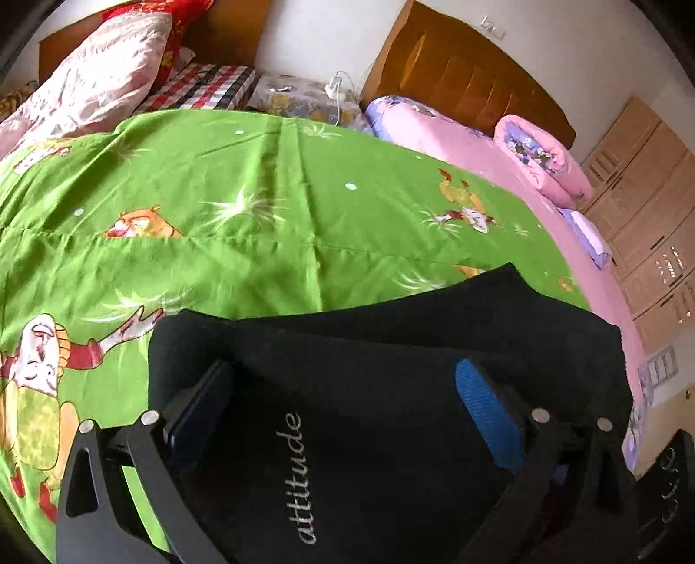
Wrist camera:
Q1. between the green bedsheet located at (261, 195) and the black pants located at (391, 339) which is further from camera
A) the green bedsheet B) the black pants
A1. A

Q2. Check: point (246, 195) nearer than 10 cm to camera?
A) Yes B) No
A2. B

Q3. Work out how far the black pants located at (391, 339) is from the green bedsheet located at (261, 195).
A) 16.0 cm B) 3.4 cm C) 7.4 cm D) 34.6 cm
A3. A

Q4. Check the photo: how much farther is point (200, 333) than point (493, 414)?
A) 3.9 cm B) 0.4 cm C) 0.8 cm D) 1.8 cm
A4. A

